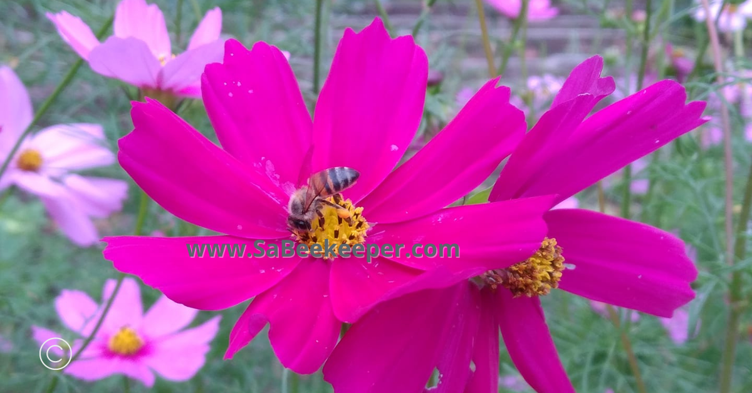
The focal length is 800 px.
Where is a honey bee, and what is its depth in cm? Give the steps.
Pixel: (316, 196)
Opposite edges: (288, 223), (353, 169)
Apparent size = sqrt((353 - 288)**2 + (223 - 169)**2) = 85 px
True size ~ 1.5 cm
Depth = focal length * true size / apparent size = 800 * 1.5 / 85 = 14.1 cm
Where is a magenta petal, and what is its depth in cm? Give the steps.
Pixel: (198, 270)
Opposite edges: (104, 255), (281, 280)
Apparent size = sqrt((281 - 104)**2 + (280 - 255)**2) = 179 px
True size ~ 2.5 cm
Depth = focal length * true size / apparent size = 800 * 2.5 / 179 = 11.2 cm
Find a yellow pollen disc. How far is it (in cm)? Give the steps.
Pixel: (531, 272)
Opposite edges: (491, 288), (563, 259)
Apparent size = sqrt((563 - 491)**2 + (288 - 259)**2) = 78 px
True size ~ 1.2 cm
Depth = focal length * true size / apparent size = 800 * 1.2 / 78 = 12.3 cm
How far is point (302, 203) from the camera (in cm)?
13.8
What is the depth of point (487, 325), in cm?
12.2
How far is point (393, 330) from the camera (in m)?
0.110
